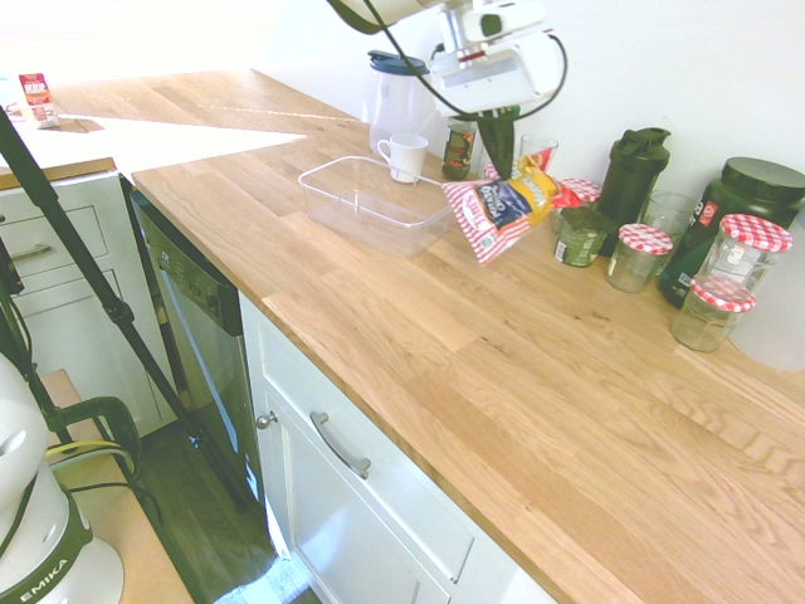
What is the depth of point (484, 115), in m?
0.673
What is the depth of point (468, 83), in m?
0.662
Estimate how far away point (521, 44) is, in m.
0.562
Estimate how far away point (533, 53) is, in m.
0.569
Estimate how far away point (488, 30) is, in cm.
57.7
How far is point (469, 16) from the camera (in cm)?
58.6
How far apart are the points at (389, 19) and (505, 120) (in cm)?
19.7
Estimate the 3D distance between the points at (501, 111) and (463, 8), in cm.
13.1
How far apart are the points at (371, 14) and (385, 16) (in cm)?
1.6
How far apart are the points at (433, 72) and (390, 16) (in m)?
0.148
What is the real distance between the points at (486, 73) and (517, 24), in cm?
7.5
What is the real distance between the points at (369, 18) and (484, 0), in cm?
14.1
